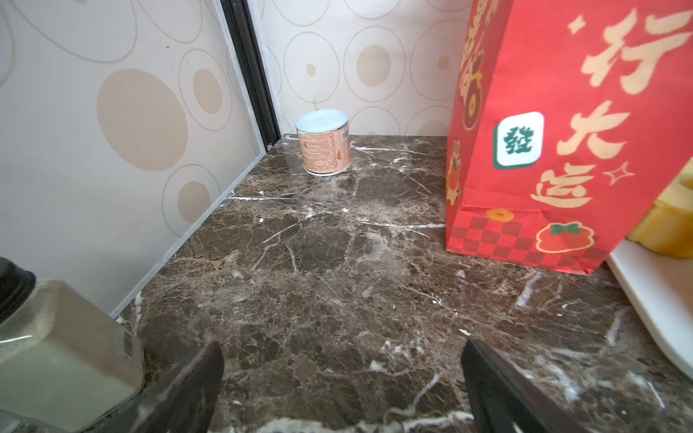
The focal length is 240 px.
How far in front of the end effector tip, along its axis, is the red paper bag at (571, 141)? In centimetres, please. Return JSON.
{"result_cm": 8.6}

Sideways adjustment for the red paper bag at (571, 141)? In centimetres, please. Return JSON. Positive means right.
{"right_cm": 13.9}

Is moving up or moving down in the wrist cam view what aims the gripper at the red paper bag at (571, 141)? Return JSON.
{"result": "up"}

